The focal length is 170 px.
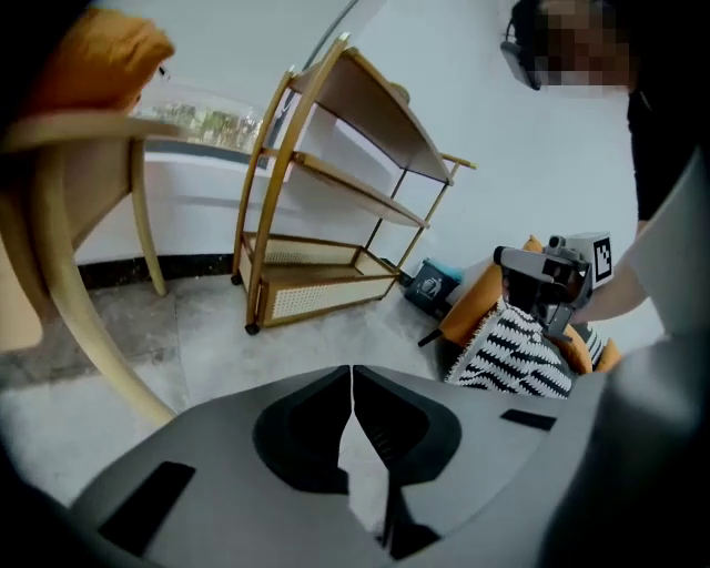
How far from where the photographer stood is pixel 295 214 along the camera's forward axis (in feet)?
1.906

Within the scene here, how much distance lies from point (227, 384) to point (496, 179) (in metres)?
1.651

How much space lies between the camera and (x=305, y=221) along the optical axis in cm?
63.1

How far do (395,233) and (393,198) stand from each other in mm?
421

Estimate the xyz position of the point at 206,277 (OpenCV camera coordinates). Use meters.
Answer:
(-0.500, -0.025, 0.468)

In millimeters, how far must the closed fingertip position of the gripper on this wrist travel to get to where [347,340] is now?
473

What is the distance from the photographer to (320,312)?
54.5cm

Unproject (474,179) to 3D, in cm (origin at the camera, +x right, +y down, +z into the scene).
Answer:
(84.9, -74.7, 91.2)

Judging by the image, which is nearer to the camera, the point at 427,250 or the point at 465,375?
the point at 465,375

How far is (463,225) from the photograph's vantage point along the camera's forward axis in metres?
1.021

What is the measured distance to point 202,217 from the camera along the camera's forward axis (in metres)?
0.361

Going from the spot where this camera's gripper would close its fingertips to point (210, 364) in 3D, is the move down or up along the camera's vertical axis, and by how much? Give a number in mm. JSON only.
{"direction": "down", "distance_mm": 126}

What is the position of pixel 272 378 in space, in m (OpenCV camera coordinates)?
(-0.191, 0.222, 0.344)

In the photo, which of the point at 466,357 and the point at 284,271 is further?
the point at 284,271

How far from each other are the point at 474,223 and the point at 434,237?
0.302 metres

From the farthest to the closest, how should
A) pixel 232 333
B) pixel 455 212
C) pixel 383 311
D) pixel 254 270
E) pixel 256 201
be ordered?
1. pixel 455 212
2. pixel 383 311
3. pixel 256 201
4. pixel 232 333
5. pixel 254 270

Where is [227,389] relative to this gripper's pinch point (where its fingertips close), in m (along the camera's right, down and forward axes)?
(-0.273, 0.169, 0.163)

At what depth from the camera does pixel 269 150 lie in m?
0.303

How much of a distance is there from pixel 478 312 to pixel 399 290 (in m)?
0.669

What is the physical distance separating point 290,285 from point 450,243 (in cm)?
114.7

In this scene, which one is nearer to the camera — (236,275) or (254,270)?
(254,270)

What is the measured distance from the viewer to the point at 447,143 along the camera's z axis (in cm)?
87.5

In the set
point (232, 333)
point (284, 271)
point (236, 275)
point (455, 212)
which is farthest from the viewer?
point (455, 212)

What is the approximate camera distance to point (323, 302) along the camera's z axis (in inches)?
20.49

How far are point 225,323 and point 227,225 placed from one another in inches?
11.56

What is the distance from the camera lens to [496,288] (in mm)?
453

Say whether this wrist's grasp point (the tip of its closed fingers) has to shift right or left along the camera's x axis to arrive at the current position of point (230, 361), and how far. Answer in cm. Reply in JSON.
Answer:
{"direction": "left", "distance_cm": 29.8}
